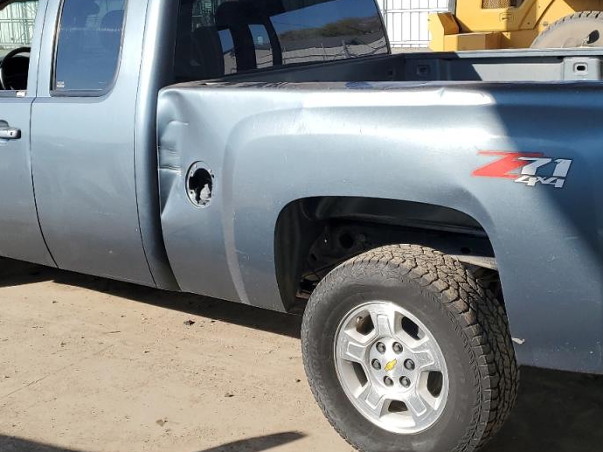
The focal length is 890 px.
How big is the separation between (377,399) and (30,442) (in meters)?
1.48

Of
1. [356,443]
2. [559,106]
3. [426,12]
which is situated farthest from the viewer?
[426,12]

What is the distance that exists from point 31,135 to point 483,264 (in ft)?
7.98

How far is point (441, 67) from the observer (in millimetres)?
5187

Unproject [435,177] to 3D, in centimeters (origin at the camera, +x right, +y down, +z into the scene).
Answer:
(46, -17, 301)

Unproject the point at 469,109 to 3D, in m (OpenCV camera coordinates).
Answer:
(0.56, -0.38, 2.92)

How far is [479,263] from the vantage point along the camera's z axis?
10.6ft

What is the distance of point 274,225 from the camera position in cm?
356

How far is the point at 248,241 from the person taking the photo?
366 cm

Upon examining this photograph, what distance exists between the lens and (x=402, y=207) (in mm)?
3388

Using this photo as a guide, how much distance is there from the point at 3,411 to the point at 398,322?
1.93 meters

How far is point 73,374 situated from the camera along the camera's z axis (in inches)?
173

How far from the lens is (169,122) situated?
3874 millimetres

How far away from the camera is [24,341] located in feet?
16.0

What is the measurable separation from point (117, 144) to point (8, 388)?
1.30m

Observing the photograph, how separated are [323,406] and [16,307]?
266cm

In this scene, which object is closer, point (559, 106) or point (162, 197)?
point (559, 106)

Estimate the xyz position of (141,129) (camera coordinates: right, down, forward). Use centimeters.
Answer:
(-71, -43, 395)

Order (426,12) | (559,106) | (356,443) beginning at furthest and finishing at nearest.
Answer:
(426,12) > (356,443) > (559,106)

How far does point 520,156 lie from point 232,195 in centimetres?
129

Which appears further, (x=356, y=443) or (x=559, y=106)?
(x=356, y=443)

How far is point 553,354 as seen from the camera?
2964 millimetres

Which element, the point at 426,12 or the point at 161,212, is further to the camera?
the point at 426,12
